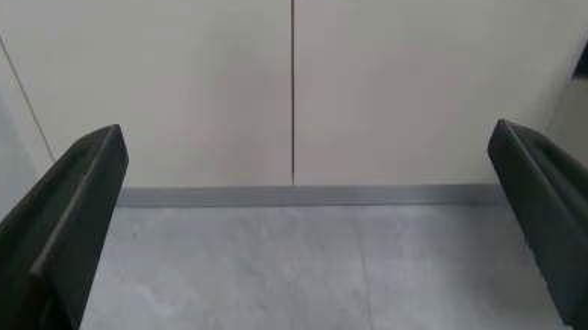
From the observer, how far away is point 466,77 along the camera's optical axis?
715mm

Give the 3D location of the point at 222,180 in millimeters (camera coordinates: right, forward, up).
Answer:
(-128, 850, -28)

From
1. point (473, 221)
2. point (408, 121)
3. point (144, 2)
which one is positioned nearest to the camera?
point (144, 2)

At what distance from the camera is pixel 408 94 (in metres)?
0.733

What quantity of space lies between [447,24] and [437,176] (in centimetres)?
29.6

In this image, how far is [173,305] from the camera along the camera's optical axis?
2.615ft

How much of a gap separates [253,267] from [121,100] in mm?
363

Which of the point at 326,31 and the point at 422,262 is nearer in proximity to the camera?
the point at 326,31

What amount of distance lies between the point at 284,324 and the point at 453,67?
1.539 feet

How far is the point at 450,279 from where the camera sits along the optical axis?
33.46 inches

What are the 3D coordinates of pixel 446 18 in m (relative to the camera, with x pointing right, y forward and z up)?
(0.197, 0.645, 0.191)

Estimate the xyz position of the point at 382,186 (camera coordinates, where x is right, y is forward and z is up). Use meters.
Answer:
(0.154, 0.878, -0.039)

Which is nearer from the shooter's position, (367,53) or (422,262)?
(367,53)

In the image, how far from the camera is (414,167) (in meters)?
0.845

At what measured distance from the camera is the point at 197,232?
918 millimetres

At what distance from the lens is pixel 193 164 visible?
0.818m

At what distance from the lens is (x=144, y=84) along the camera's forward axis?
697 millimetres

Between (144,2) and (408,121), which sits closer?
(144,2)

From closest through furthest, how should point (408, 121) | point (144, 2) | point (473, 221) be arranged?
point (144, 2), point (408, 121), point (473, 221)

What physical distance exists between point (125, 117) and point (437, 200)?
23.71 inches

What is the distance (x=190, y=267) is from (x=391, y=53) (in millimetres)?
494

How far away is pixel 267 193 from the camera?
36.74 inches

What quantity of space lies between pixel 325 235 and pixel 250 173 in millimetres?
195
